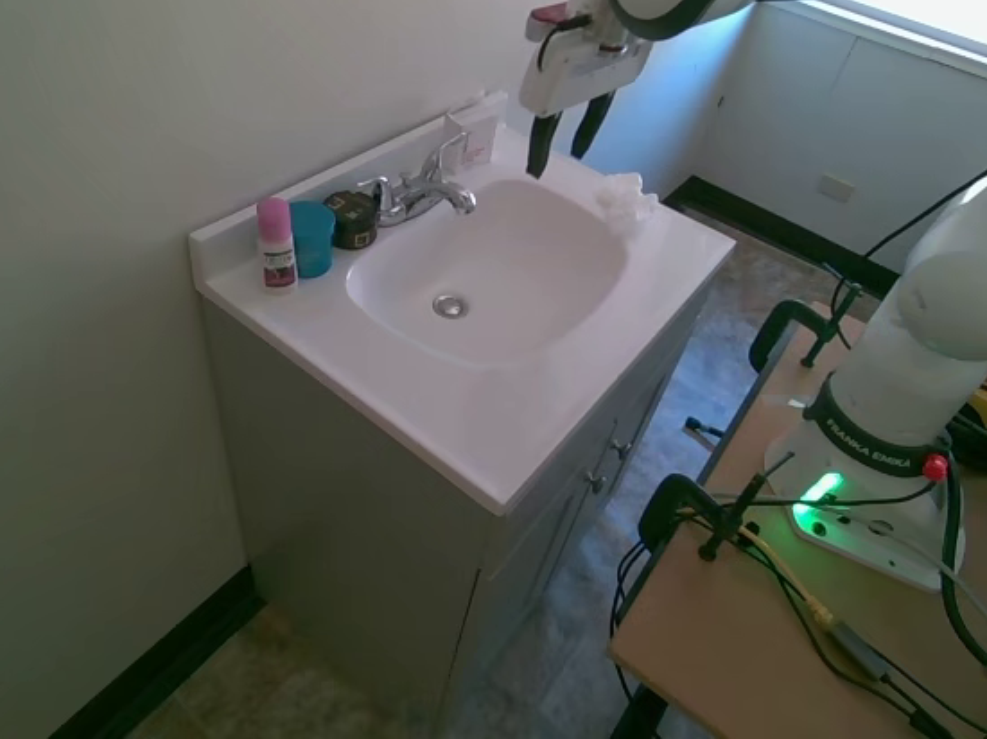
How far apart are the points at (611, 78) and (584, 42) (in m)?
0.096
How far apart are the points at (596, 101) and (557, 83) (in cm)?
14.2
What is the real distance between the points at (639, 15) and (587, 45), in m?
0.135
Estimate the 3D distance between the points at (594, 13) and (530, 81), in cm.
9.3
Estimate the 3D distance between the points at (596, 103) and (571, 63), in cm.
13.9
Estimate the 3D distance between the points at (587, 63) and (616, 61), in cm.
5.7
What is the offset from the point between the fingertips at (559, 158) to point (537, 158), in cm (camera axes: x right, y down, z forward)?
-3.1, 0.9, -4.0
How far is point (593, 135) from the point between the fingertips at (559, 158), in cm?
5.3
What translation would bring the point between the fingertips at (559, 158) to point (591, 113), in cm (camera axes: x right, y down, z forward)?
3.9, -5.3, -1.2
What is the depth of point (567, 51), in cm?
72.0
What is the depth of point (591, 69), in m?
0.775
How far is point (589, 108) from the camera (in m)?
0.879
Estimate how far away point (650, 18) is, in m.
0.606
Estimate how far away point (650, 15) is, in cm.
60.4
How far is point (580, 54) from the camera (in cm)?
73.9
